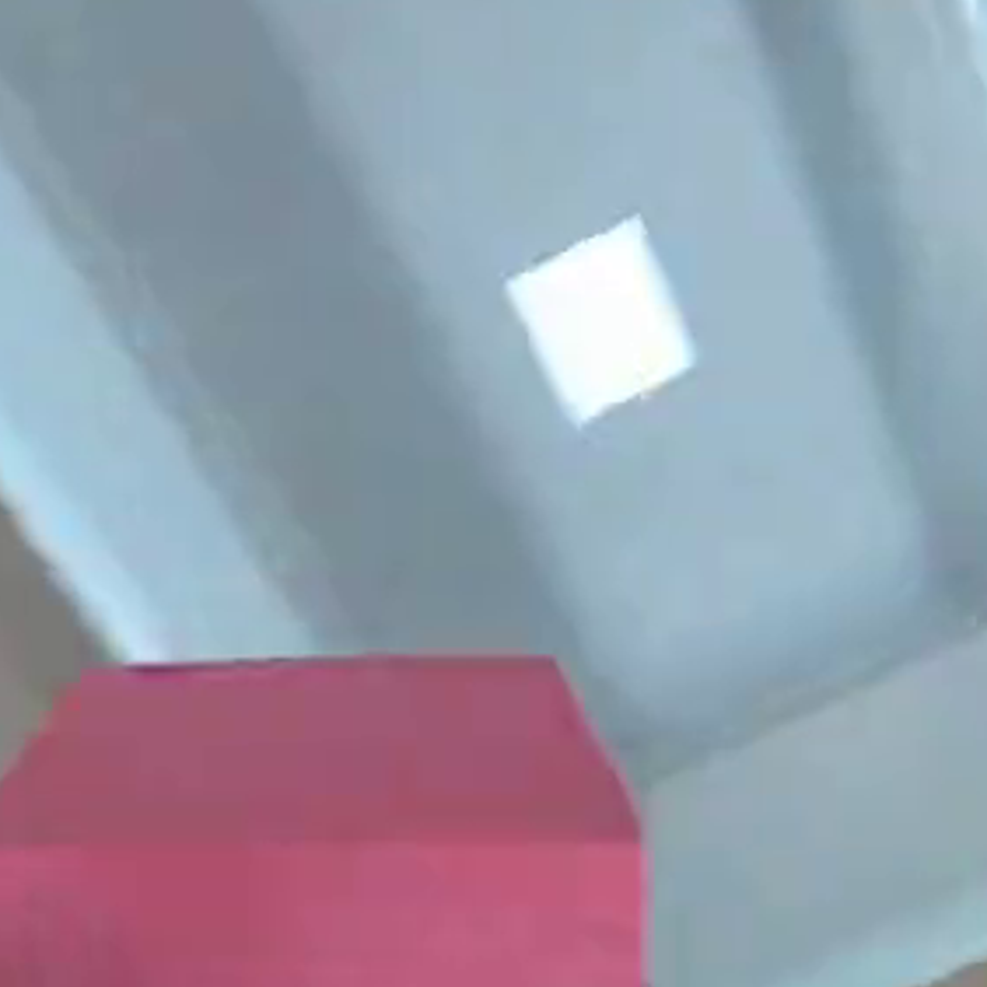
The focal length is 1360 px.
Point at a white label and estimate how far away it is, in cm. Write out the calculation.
Pixel: (600, 316)
Edges: (568, 250), (642, 397)
Span in the image = √((642 - 568)² + (397 - 250)²) = 165 px
Physical span ≈ 4.6 cm
Distance = focal length × physical span / span in the image = 1360 × 4.6 / 165 = 37.9 cm
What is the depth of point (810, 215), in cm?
34.9
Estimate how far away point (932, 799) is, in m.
0.377
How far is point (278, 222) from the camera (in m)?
0.334
